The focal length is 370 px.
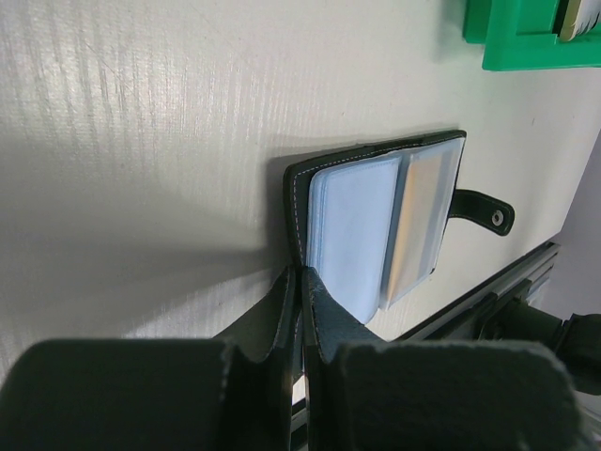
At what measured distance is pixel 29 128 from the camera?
82 mm

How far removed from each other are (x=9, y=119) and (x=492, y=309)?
1.608 ft

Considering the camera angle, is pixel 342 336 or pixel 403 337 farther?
pixel 403 337

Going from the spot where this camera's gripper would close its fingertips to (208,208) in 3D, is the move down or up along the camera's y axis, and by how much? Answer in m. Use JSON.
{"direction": "up", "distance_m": 0.025}

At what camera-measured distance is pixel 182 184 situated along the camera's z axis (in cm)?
11.3

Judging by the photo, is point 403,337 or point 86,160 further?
point 403,337

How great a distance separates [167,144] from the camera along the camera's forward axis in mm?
106

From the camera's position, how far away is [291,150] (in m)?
0.141

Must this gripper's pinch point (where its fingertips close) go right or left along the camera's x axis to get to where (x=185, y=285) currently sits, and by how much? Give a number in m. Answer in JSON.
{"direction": "left", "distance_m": 0.039}

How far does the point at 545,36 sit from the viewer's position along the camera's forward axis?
6.68 inches

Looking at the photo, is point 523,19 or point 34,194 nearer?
point 34,194

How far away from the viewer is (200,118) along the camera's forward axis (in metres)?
0.110

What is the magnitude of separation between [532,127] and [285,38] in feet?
1.046

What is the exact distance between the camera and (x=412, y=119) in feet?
0.634

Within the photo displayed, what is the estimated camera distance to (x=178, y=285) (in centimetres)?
12.5

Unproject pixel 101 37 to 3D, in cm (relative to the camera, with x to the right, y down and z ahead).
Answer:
(-4.8, -4.6, 8.6)

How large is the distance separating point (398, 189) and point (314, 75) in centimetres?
8.0

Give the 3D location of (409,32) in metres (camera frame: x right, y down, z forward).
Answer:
(0.048, -0.091, 0.167)

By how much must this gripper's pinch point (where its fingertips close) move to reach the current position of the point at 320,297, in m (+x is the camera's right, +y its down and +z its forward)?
(0.007, 0.002, -0.042)

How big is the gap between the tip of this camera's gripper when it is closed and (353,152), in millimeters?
57

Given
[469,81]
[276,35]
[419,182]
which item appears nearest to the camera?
[276,35]

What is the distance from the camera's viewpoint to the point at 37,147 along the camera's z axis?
0.084 metres

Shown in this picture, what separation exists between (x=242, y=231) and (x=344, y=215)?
0.159 ft

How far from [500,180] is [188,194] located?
305 millimetres

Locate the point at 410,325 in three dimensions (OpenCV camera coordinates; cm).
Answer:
(8.6, 7.5, 29.4)

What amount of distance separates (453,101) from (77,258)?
0.210 m

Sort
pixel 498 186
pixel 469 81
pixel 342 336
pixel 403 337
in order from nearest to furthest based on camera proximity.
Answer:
1. pixel 342 336
2. pixel 469 81
3. pixel 403 337
4. pixel 498 186
